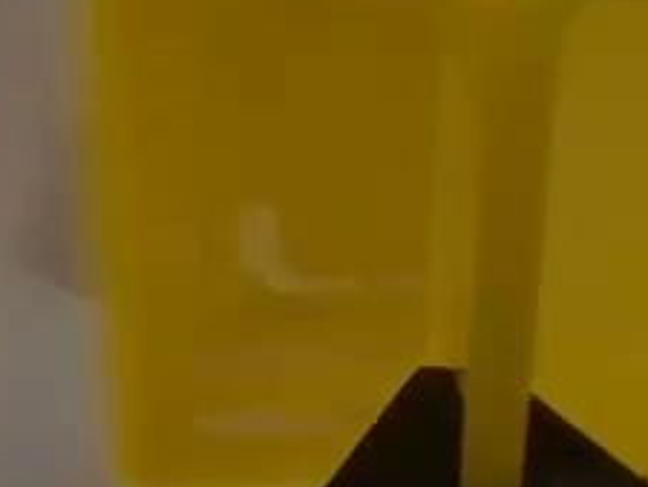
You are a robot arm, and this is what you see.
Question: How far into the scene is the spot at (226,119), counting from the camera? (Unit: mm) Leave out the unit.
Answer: 212

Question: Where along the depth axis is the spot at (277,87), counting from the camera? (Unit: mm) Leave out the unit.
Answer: 211

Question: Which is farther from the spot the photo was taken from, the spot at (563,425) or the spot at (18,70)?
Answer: spot at (18,70)

